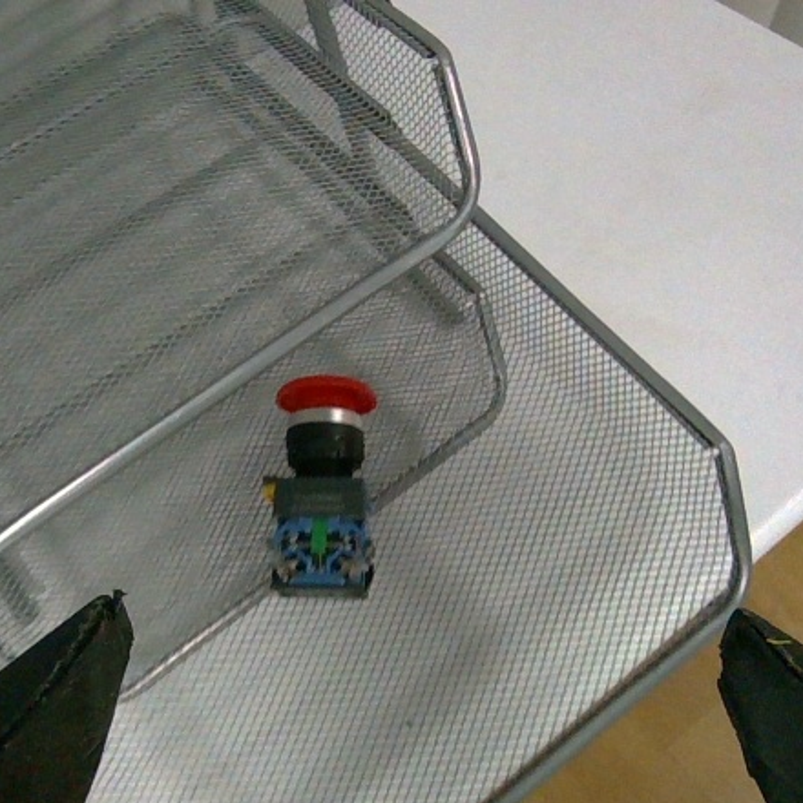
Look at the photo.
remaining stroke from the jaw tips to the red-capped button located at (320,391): 180 mm
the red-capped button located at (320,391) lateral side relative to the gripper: left
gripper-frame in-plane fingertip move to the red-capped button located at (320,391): left by 19 mm / down by 53 mm
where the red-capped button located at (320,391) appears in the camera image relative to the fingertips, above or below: above
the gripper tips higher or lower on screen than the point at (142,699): higher
